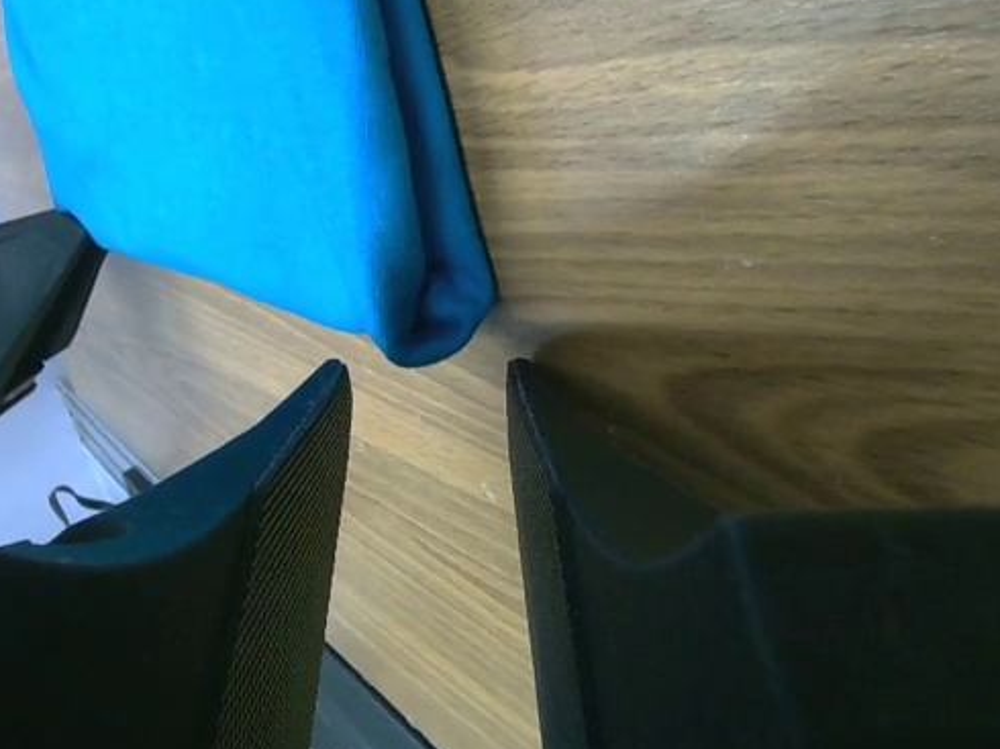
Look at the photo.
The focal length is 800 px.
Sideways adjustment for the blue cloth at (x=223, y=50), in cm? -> Probably 4.1 centimeters to the left.
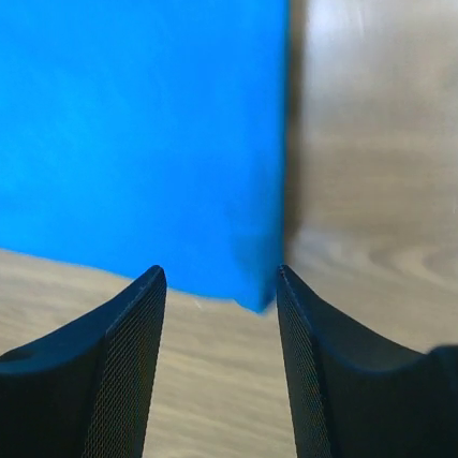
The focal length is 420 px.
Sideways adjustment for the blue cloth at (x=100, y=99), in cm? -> Probably 5.5 centimeters to the left.
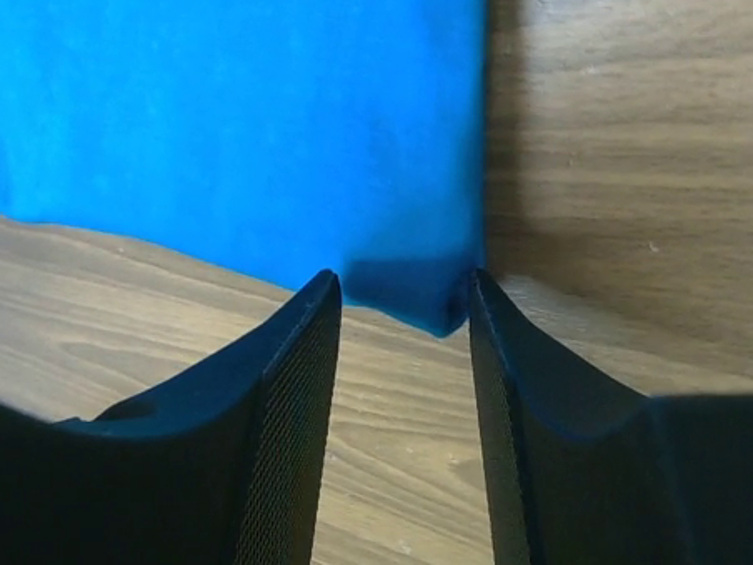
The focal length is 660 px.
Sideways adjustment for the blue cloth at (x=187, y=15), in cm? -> Probably 5.0 centimeters to the left.
